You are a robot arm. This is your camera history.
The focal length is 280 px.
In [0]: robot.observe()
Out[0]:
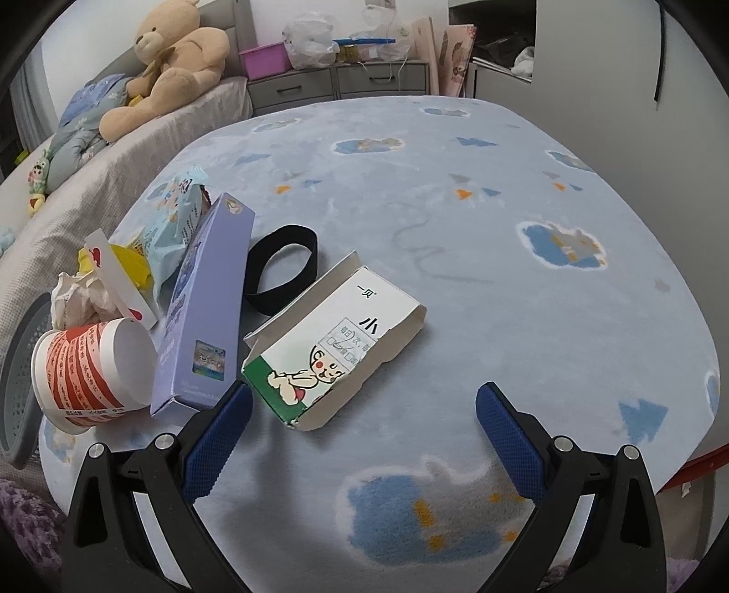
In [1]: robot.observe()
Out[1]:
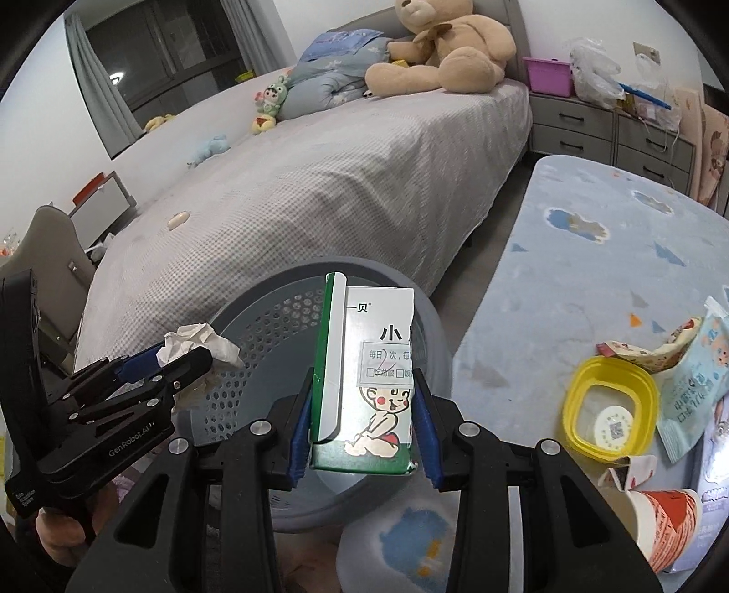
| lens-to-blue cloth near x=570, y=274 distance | 21 centimeters |
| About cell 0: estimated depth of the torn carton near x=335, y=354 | 12 centimeters |
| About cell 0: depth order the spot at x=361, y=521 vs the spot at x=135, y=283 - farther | the spot at x=135, y=283 |
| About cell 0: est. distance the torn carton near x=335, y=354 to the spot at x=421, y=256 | 10 centimeters |
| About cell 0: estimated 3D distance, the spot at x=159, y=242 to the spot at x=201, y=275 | 7 centimeters |
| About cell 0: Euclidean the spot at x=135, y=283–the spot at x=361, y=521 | 24 centimeters |
